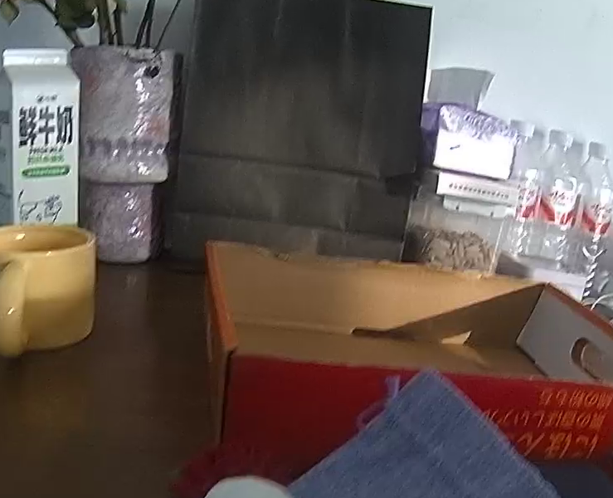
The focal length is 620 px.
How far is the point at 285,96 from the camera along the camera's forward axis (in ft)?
2.144

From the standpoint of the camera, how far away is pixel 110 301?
0.545 metres

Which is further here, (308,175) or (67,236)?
(308,175)

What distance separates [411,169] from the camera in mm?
670

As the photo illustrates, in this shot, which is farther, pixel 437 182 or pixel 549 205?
pixel 549 205

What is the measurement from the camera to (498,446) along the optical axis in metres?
0.215

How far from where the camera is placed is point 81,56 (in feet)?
1.972

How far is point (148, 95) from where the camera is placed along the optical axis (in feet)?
2.045

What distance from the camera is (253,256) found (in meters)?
0.516

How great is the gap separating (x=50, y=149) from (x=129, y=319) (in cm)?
20.5

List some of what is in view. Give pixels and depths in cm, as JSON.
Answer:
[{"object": "milk carton", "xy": [38, 141], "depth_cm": 56.8}, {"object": "yellow mug", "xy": [34, 290], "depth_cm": 40.4}, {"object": "open red cardboard box", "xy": [311, 409], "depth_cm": 30.7}, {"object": "black paper bag", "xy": [304, 124], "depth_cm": 66.1}, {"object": "blue knitted pouch", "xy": [428, 481], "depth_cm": 21.8}]

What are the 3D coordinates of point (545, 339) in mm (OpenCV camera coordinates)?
(226, 74, 549)

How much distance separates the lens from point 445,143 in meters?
0.646

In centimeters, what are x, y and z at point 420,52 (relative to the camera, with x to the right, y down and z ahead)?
(12.7, -21.3, 64.0)

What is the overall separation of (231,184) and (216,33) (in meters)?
0.165

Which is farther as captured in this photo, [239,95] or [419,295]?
[239,95]

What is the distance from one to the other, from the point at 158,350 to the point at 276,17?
38.4 cm

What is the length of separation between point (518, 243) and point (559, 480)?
49.6 cm
